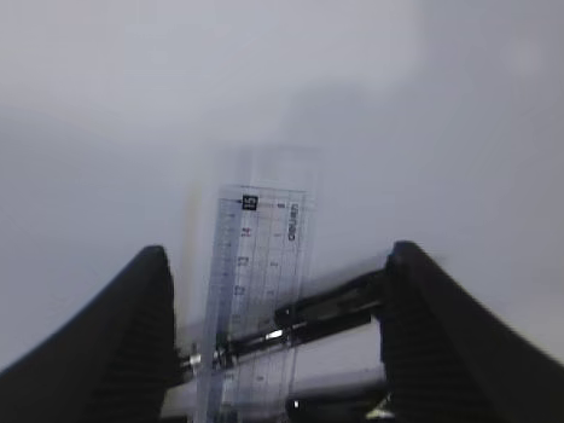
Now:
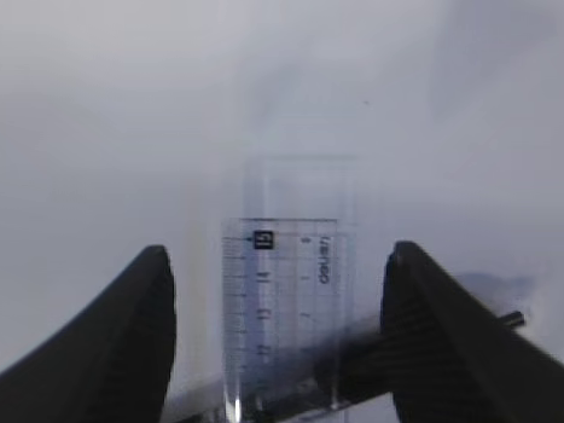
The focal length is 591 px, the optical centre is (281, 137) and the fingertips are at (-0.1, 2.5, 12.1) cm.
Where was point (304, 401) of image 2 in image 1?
[267, 340]
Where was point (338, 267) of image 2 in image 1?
[303, 229]
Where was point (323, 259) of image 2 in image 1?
[292, 221]
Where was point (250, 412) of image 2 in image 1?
[222, 343]
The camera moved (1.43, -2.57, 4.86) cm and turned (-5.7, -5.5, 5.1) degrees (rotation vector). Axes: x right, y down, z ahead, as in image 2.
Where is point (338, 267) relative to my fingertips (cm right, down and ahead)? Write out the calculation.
Match in image 1: (303, 229)
Lens distortion: small
Without the rotation = (303, 229) rotated by (5.7, 5.5, -5.1) degrees = (365, 165)
Parallax in y = 165 - 267 = -102 px
Pixels from centre = 165 - 137 = 28 px
Depth = (focal length * move down - pixels from centre * move ahead) / parallax = (591 * (-2.57) - 28 * 4.86) / (-102) = (-1518.87 - 136.08) / (-102) = -1654.95 / (-102) = 16.2 cm
Right of the camera = (x - centre x) * depth / focal length = (338 - 281) * 16.2 / 591 = 1.6 cm
Down from the camera = (y - centre y) * depth / focal length = (267 - 137) * 16.2 / 591 = 3.6 cm
From the fingertips = (right, down, depth) - fingertips = (1.6, 3.6, 16.2) - (-0.1, 2.5, 12.1) = (1.7, 1.1, 4.1) cm
Would the fingertips close on that exact spot? no
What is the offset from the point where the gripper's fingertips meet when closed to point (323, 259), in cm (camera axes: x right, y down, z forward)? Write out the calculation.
Match in image 1: (292, 221)
Lens distortion: small
Without the rotation = (292, 221) rotated by (5.7, 5.5, -5.1) degrees = (353, 158)
Parallax in y = 158 - 259 = -101 px
Pixels from centre = 158 - 137 = 21 px
Depth = (focal length * move down - pixels from centre * move ahead) / parallax = (591 * (-2.57) - 21 * 4.86) / (-101) = (-1518.87 - 102.06) / (-101) = -1620.93 / (-101) = 16.0 cm
Right of the camera = (x - centre x) * depth / focal length = (323 - 281) * 16.0 / 591 = 1.1 cm
Down from the camera = (y - centre y) * depth / focal length = (259 - 137) * 16.0 / 591 = 3.3 cm
From the fingertips = (right, down, depth) - fingertips = (1.1, 3.3, 16.0) - (-0.1, 2.5, 12.1) = (1.2, 0.8, 3.9) cm
Would the fingertips close on that exact spot? no
